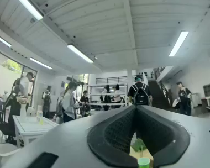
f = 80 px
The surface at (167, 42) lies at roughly 1.94 m from the camera.
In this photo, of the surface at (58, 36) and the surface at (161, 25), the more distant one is the surface at (58, 36).
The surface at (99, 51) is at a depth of 2.93 m.
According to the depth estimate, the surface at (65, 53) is 3.22 m from the camera.
